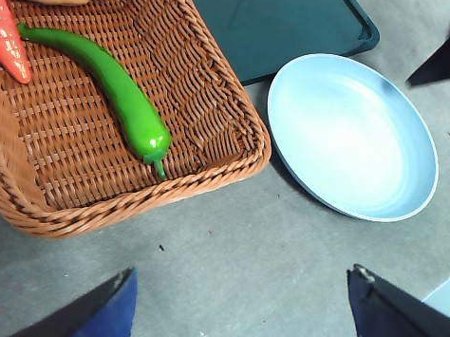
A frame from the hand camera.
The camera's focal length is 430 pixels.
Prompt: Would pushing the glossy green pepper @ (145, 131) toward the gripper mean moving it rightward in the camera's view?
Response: yes

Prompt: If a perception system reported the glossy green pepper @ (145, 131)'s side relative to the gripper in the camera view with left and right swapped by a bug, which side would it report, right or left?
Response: right

